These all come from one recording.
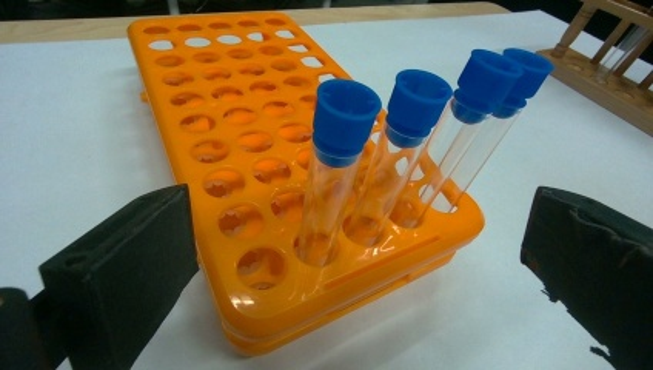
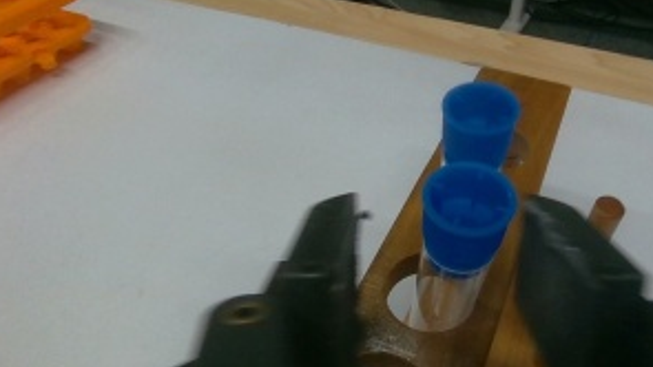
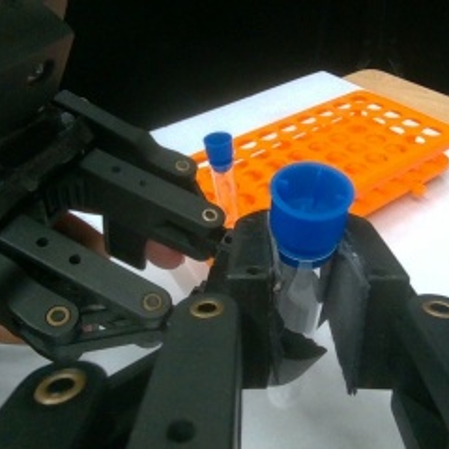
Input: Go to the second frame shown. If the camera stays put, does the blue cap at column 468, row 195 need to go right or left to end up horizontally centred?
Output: left
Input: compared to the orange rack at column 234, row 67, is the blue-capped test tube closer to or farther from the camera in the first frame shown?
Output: closer
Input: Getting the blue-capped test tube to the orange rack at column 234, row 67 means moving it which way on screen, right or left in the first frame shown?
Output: left
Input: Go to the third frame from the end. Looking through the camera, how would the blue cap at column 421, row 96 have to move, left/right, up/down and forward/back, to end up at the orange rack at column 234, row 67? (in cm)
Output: 8.5 centimeters left, 5.1 centimeters up, 12.2 centimeters forward
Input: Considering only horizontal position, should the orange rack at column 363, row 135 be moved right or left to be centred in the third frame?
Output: left
